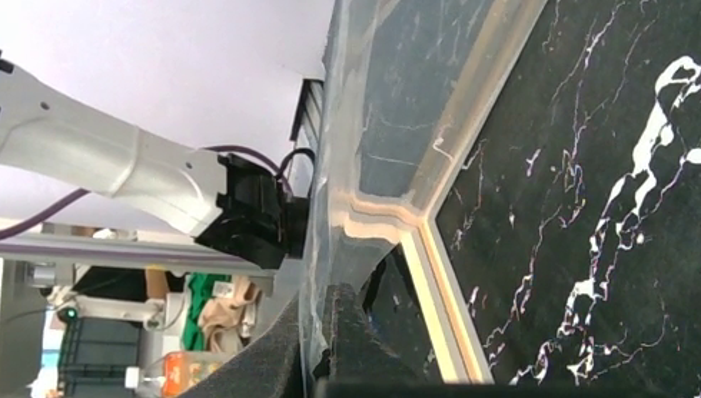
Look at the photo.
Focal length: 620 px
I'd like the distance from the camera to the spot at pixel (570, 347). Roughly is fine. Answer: 11 in from the camera.
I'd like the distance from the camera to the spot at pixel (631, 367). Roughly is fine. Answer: 10 in from the camera.
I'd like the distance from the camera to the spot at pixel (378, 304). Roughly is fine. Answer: 21 in from the camera.
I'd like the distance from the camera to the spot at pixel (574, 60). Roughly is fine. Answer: 12 in from the camera.
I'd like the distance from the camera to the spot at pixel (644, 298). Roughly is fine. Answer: 10 in from the camera.
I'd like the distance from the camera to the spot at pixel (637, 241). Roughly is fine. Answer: 10 in from the camera.
